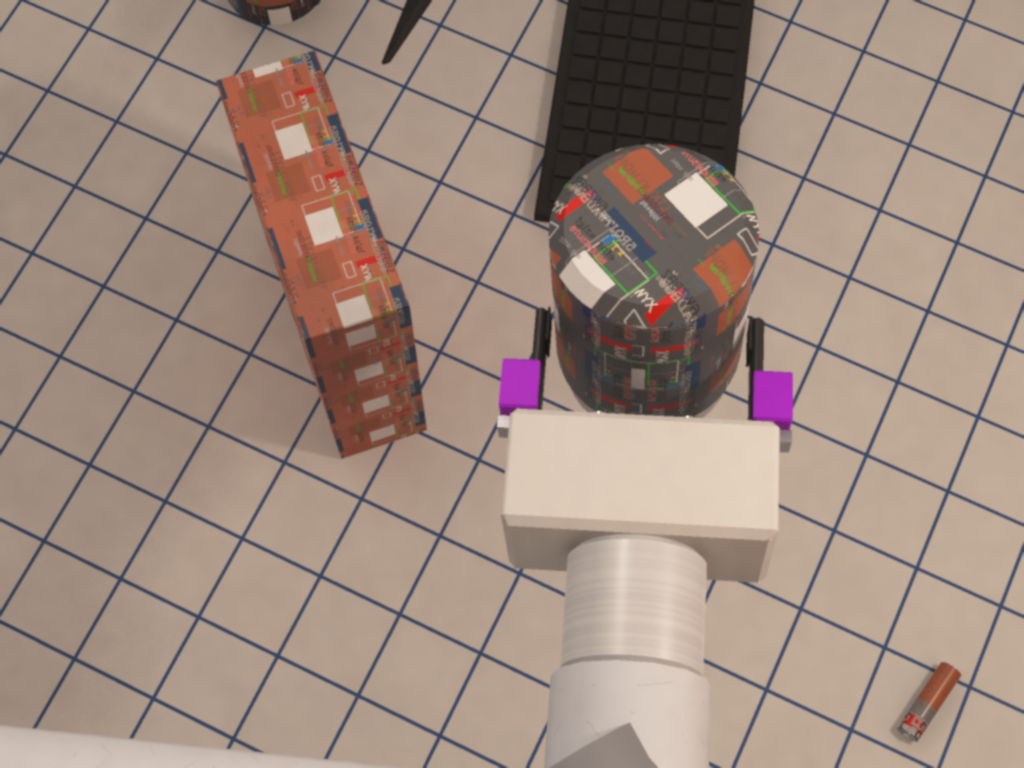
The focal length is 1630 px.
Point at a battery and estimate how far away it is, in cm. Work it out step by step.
Location: (929, 701)
Edge pixels: (905, 737), (952, 666)
Span in the image = sqrt((952 - 905)^2 + (737 - 666)^2) = 85 px
Physical span ≈ 5.2 cm
Depth = focal length * physical span / span in the image = 1630 * 5.2 / 85 = 99.7 cm
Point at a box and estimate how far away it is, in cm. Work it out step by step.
Location: (328, 251)
Edge pixels: (277, 270), (382, 234)
Span in the image = sqrt((382 - 277)^2 + (270 - 234)^2) = 111 px
Physical span ≈ 5.9 cm
Depth = focal length * physical span / span in the image = 1630 * 5.9 / 111 = 86.6 cm
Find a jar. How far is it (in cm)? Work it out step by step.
Location: (651, 281)
Edge pixels: (551, 274), (751, 285)
Span in the image = sqrt((751 - 551)^2 + (285 - 274)^2) = 200 px
Physical span ≈ 7.6 cm
Depth = focal length * physical span / span in the image = 1630 * 7.6 / 200 = 61.9 cm
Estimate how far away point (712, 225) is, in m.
0.61
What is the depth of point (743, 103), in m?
1.13
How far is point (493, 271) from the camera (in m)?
1.09
